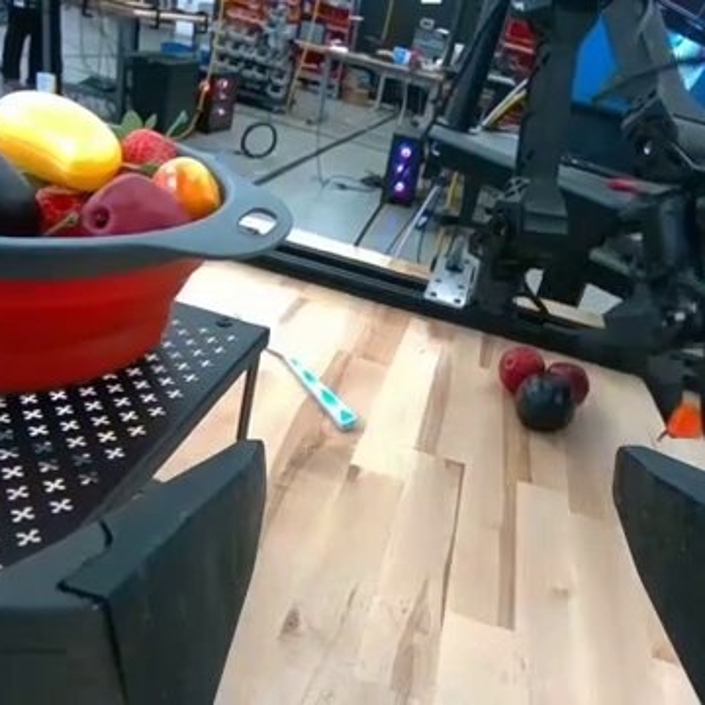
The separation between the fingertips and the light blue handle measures 13.2 inches.
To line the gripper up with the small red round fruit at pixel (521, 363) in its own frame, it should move 4.0 inches to the right and 5.1 inches down.
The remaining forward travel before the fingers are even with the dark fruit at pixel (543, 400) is 14.0 inches.
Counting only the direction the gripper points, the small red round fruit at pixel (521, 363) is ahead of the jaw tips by 15.7 inches.
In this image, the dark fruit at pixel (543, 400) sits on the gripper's right.
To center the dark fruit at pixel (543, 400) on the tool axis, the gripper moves 4.4 inches to the right and 5.6 inches down.
